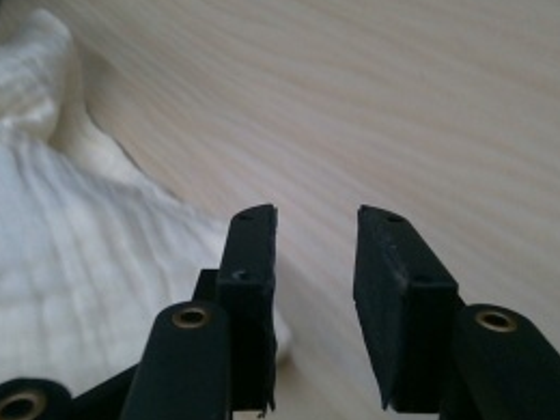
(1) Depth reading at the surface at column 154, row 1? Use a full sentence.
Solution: The picture puts the surface at column 154, row 1 at a depth of 300 mm.
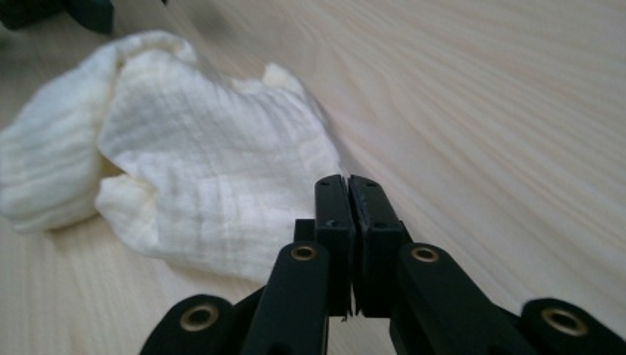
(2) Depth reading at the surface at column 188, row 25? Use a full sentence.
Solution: The picture puts the surface at column 188, row 25 at a depth of 254 mm.
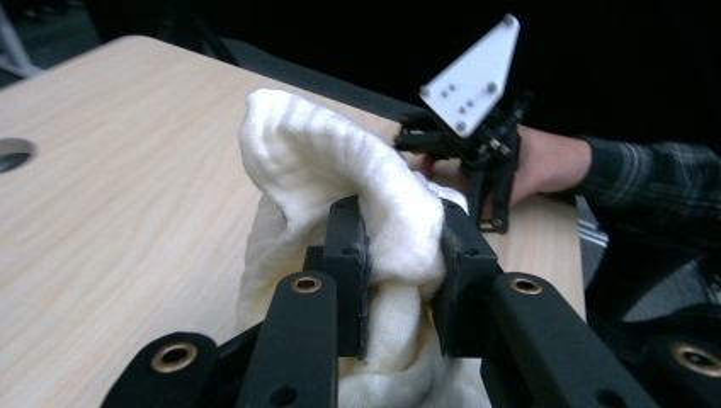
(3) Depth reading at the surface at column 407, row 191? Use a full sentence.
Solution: The picture puts the surface at column 407, row 191 at a depth of 91 mm.
